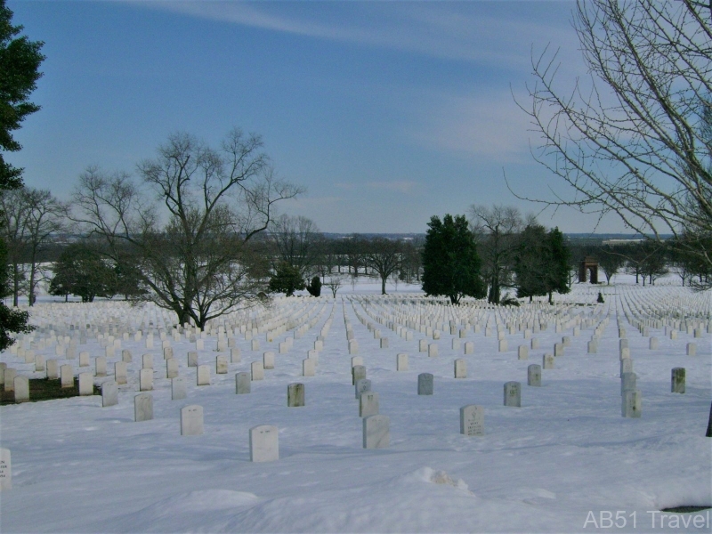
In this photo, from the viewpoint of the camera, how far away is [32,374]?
15.6m

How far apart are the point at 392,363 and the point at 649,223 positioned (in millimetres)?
9586

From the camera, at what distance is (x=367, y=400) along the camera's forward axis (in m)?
9.04

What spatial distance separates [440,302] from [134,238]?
24552 millimetres

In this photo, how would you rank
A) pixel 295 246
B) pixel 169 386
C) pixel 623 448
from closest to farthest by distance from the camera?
pixel 623 448 → pixel 169 386 → pixel 295 246

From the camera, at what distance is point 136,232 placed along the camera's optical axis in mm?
31781

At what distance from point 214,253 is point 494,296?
33602mm

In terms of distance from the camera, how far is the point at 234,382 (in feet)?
44.1

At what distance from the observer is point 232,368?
15.5m

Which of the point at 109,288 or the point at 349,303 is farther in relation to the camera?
the point at 349,303

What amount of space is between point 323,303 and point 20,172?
3348cm

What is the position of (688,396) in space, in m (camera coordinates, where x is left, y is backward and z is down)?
(-5.93, -10.46, 2.31)

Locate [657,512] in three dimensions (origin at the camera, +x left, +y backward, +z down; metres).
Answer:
(-2.22, -4.32, 1.81)

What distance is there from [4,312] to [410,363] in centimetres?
962

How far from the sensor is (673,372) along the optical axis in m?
10.8

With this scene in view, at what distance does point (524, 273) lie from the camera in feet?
164

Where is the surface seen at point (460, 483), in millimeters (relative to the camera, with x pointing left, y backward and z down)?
(-821, -4605, 1702)

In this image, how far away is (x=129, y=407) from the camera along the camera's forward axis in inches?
435

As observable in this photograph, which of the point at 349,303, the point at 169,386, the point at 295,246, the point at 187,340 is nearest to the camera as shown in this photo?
the point at 169,386

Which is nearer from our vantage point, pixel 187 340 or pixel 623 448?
pixel 623 448

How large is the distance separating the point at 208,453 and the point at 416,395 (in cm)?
489

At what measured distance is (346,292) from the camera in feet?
227

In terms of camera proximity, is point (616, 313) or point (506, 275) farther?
point (506, 275)
